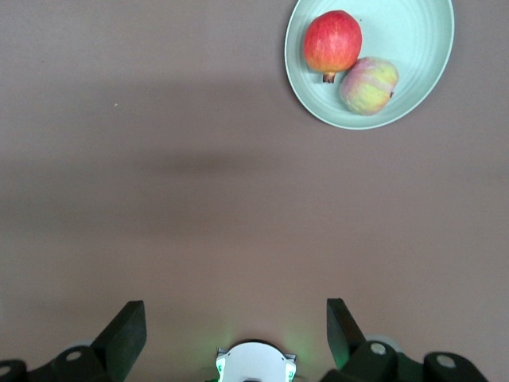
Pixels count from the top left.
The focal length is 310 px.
Could you work out how far sideways the hand needs to shift to line up with the plate at pixel (409,33)?
A. left by 227 mm B. right by 227 mm
B. right by 227 mm
Measured only along the gripper's pointing direction, how far away from the fingertips is the red fruit at pixel (332,39)?
A. 429 mm B. 242 mm C. 137 mm D. 760 mm
B. 242 mm
how far is the yellow-green fruit at pixel (367,89) away from the gripper tips
A. 342 mm B. 171 mm C. 684 mm D. 85 mm
A. 342 mm
If the end effector should aim straight at the red fruit at pixel (332,39), what in-plane move is needed?
A. right by 108 mm, up by 223 mm B. right by 108 mm, down by 223 mm C. left by 108 mm, down by 223 mm D. left by 108 mm, up by 223 mm
A. right by 108 mm, up by 223 mm
Would a 100 mm advance of the TCP along its approach vector fall short of the plate at pixel (409,33)?
A. Yes B. No
A. Yes
